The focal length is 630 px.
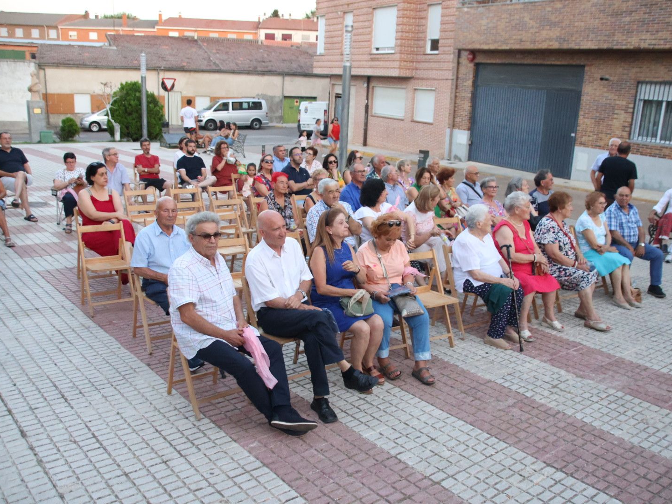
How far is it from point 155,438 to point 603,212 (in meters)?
6.45

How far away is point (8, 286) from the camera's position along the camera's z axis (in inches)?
296

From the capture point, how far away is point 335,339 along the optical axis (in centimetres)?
485

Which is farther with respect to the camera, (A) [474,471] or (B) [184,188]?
(B) [184,188]

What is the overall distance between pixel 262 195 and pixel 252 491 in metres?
6.17

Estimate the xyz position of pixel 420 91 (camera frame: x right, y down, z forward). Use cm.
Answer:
(336, -636, 2511)

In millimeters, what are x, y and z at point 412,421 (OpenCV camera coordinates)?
(575, 1275, 4772)

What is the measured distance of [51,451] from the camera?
4215 mm

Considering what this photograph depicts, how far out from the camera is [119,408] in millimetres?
4810

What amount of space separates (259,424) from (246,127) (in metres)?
36.4

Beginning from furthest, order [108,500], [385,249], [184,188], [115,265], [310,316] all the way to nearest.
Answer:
1. [184,188]
2. [115,265]
3. [385,249]
4. [310,316]
5. [108,500]

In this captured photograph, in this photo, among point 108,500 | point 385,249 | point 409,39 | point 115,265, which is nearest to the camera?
point 108,500

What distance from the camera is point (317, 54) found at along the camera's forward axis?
3054cm

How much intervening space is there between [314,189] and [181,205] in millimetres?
2069

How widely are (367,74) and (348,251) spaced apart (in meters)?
22.8

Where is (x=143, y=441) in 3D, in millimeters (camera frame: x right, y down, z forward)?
(-1325, 1302, 4377)

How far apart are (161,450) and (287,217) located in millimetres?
4620

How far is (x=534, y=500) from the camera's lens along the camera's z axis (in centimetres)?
386

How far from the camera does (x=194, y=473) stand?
402 cm

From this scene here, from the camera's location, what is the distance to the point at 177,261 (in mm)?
4614

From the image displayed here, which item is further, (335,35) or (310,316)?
(335,35)

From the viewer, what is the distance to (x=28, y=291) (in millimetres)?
7393

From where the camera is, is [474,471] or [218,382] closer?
[474,471]
